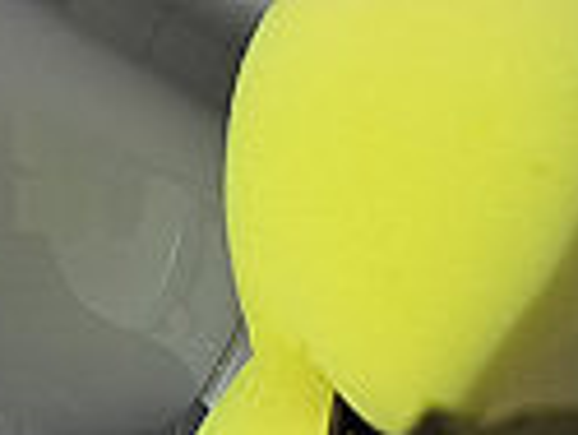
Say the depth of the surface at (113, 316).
about 341 millimetres

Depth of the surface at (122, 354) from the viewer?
about 357 millimetres

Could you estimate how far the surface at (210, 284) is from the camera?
about 380 millimetres

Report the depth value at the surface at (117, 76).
about 325 millimetres

